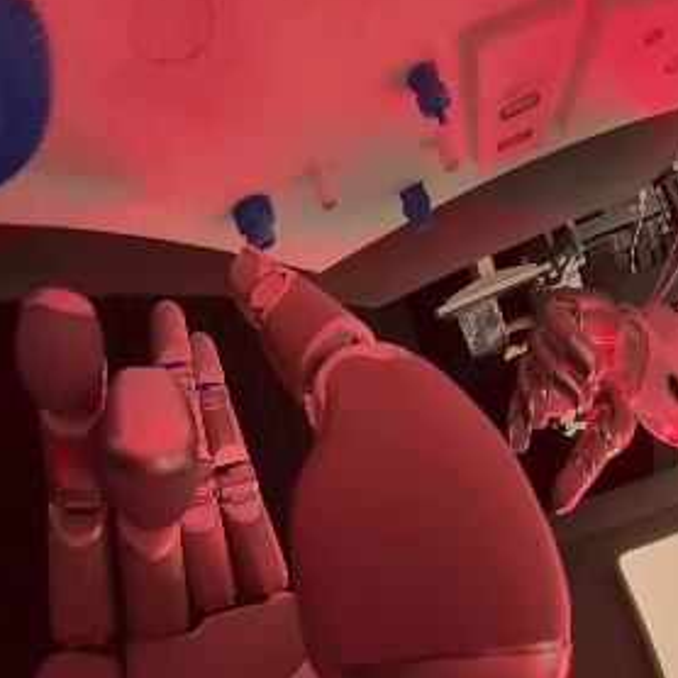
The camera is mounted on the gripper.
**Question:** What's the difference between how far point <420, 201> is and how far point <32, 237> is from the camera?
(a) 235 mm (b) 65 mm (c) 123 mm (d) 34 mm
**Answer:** (c) 123 mm

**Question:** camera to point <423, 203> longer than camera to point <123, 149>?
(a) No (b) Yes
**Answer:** (b) Yes

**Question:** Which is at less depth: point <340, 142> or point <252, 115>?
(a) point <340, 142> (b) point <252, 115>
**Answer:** (b) point <252, 115>

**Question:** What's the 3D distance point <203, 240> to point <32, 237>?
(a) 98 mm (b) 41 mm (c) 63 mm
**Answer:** (a) 98 mm

